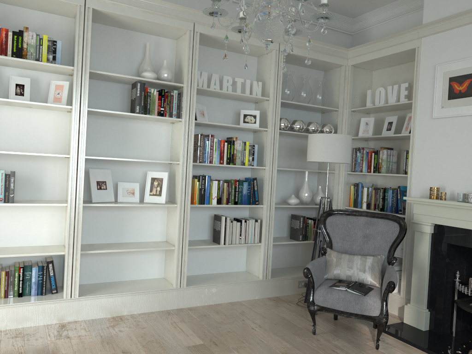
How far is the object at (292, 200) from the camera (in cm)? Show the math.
Edges: (289, 204), (297, 198)
Physical size: about 11.7 cm
Size in the image = sqrt((297 - 289)^2 + (204 - 198)^2) = 10 px
Focal length: about 410 px
Distance = focal length * physical size / size in the image = 410 * 11.7 / 10 = 479.7 cm
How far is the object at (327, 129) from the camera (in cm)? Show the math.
Edges: (320, 128), (334, 128)
Physical size: about 16.1 cm
Size in the image = 334 - 320 = 14 px
Distance = focal length * physical size / size in the image = 410 * 16.1 / 14 = 471.5 cm
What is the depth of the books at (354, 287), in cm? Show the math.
Edges: (329, 286), (373, 289)
Physical size: about 36.3 cm
Size in the image = sqrt((373 - 329)^2 + (289 - 286)^2) = 44 px
Distance = focal length * physical size / size in the image = 410 * 36.3 / 44 = 338.2 cm
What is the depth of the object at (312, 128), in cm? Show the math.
Edges: (306, 127), (320, 127)
Physical size: about 16.8 cm
Size in the image = 320 - 306 = 14 px
Distance = focal length * physical size / size in the image = 410 * 16.8 / 14 = 492.0 cm
